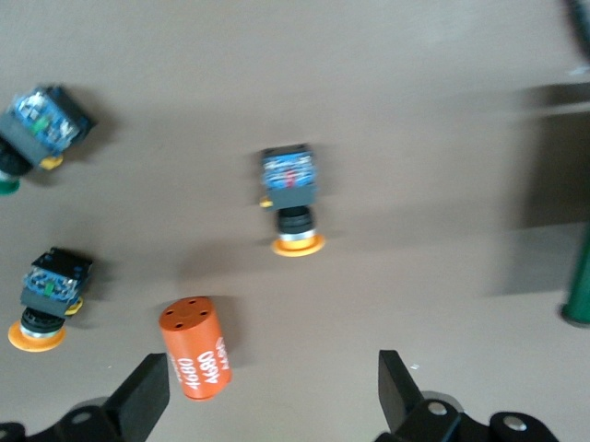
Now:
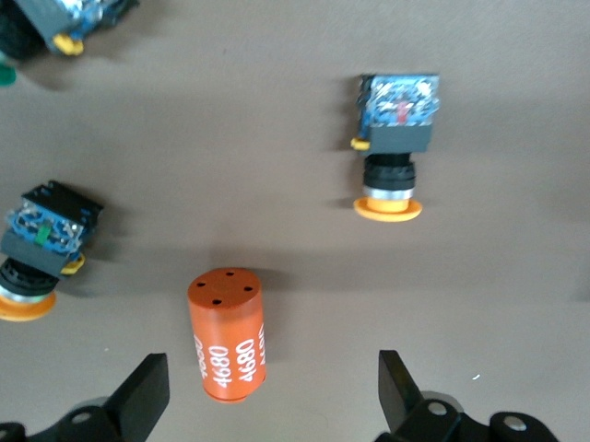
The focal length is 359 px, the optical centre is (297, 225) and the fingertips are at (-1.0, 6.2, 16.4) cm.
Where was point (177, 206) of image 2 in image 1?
[145, 256]
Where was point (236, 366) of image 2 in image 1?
[201, 372]
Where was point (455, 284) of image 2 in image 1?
[376, 293]
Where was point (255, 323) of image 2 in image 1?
[212, 338]
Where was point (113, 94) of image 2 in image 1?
[88, 183]
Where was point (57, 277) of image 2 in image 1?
[63, 317]
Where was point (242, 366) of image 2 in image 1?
[206, 372]
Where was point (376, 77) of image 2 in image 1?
[266, 157]
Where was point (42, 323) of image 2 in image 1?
[57, 351]
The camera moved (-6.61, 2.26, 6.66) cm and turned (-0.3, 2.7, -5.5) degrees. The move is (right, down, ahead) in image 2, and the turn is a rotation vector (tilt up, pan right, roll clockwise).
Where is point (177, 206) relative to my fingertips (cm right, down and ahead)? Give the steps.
Match in image 1: (145, 256)
Lens distortion: small
With the camera's turn undone = (145, 256) rotated by (0.3, -2.7, 5.5) degrees = (122, 239)
Disparity in x = 122 - 177 = -55 px
Pixels from centre = 122 - 297 = -175 px
Depth = (focal length × move right - pixels from centre × move ahead) / disparity = (359 × (-6.61) - (-175) × 6.66) / (-55) = (-2372.99 - (-1165.5)) / (-55) = -1207.49 / (-55) = 22.0 cm
Right of the camera = (x - centre x) × depth / focal length = (177 - 297) × 22.0 / 359 = -7.4 cm
Down from the camera = (y - centre y) × depth / focal length = (206 - 225) × 22.0 / 359 = -1.2 cm
Offset = (right, down, depth) - fingertips = (-7.4, -1.2, 22.0) - (-1.0, 6.2, 16.4) = (-6.4, -7.4, 5.6) cm
Would the fingertips close on that exact spot? no
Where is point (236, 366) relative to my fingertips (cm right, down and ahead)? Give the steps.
Match in image 1: (201, 372)
Lens distortion: small
With the camera's turn undone = (201, 372) rotated by (0.3, -2.7, 5.5) degrees = (169, 361)
Disparity in x = 169 - 236 = -67 px
Pixels from centre = 169 - 297 = -128 px
Depth = (focal length × move right - pixels from centre × move ahead) / disparity = (359 × (-6.61) - (-128) × 6.66) / (-67) = (-2372.99 - (-852.48)) / (-67) = -1520.51 / (-67) = 22.7 cm
Right of the camera = (x - centre x) × depth / focal length = (236 - 297) × 22.7 / 359 = -3.9 cm
Down from the camera = (y - centre y) × depth / focal length = (366 - 225) × 22.7 / 359 = 8.9 cm
Offset = (right, down, depth) - fingertips = (-3.9, 8.9, 22.7) - (-1.0, 6.2, 16.4) = (-2.9, 2.7, 6.3) cm
Would the fingertips close on that exact spot? no
